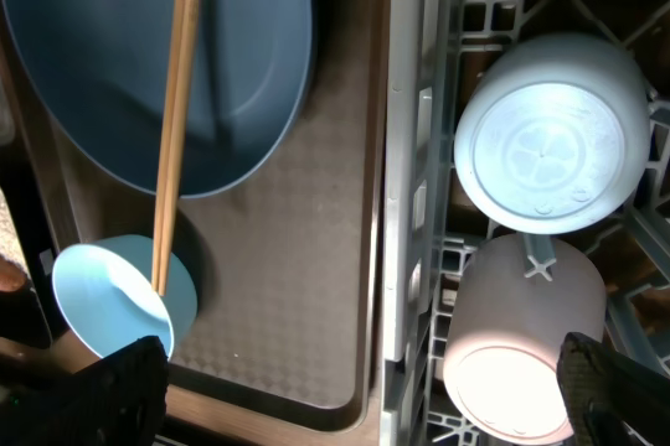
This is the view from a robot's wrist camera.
Question: which one closer to gripper, the dishwasher rack @ (x=447, y=29) or the light blue cup @ (x=113, y=309)?
(a) the light blue cup
(b) the dishwasher rack
Answer: b

